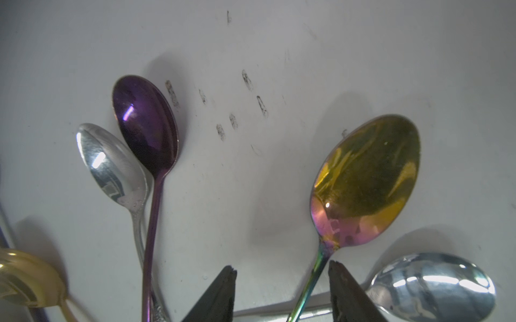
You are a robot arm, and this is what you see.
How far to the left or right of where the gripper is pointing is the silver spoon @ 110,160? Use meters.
Left 0.095 m
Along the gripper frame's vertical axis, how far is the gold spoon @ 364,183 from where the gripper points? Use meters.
Up 0.041 m
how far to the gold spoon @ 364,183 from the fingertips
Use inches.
Around 2.4 in
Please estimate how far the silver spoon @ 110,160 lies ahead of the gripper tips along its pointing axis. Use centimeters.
Around 3.1 cm
